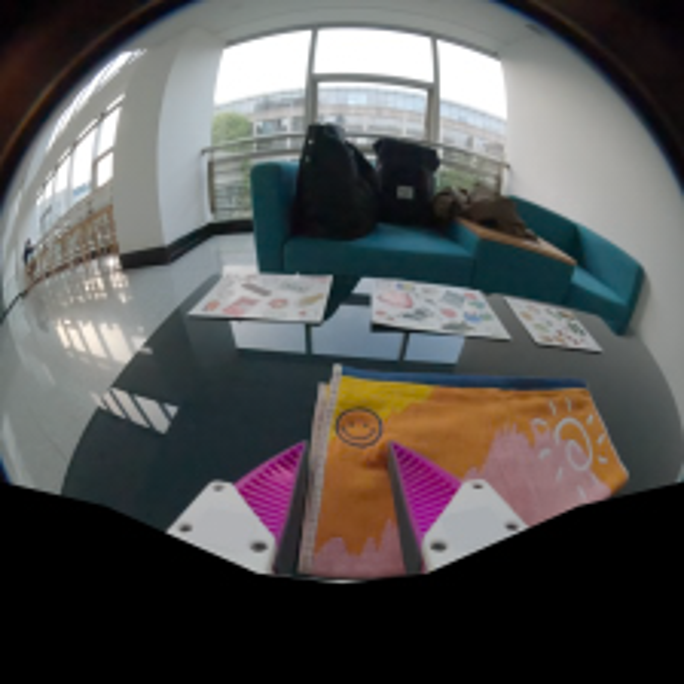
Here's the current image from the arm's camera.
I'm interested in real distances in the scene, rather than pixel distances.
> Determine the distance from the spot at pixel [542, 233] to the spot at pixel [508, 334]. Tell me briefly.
1359 mm
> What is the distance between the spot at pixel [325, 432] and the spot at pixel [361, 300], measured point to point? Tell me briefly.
Just about 241 mm.
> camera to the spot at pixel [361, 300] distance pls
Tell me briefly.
Somewhere near 400 mm.
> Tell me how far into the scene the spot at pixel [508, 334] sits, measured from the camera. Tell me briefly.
345 mm, roughly.
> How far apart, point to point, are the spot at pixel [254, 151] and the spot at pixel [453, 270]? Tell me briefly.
Somewhere around 2604 mm.
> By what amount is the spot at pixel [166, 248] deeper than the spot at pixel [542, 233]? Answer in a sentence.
The spot at pixel [166, 248] is farther by 800 mm.
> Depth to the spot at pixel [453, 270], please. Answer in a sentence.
The camera is 759 mm from the spot at pixel [453, 270].
